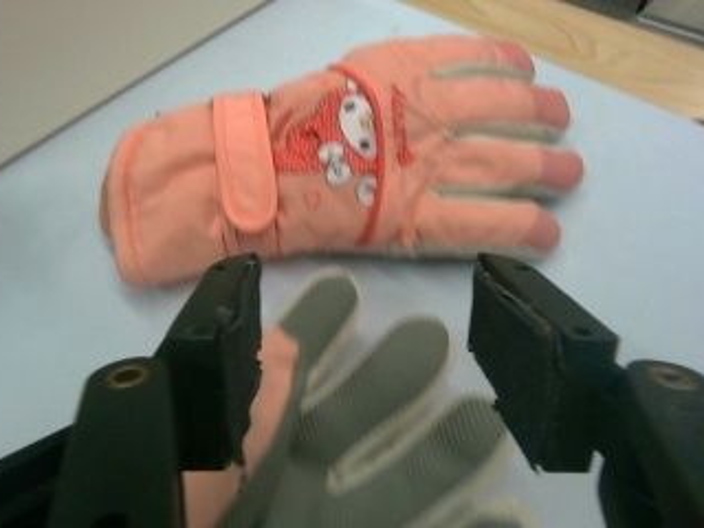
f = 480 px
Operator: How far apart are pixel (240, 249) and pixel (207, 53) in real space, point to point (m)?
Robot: around 0.176 meters
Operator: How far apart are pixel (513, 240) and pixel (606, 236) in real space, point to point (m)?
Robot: around 0.054 meters
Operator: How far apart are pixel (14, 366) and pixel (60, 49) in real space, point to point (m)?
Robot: around 0.168 meters
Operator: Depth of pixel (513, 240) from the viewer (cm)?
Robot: around 19.3 centimeters
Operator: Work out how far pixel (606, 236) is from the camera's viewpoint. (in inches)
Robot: around 8.5 inches
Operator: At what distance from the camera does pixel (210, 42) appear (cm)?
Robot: around 30.9 centimeters
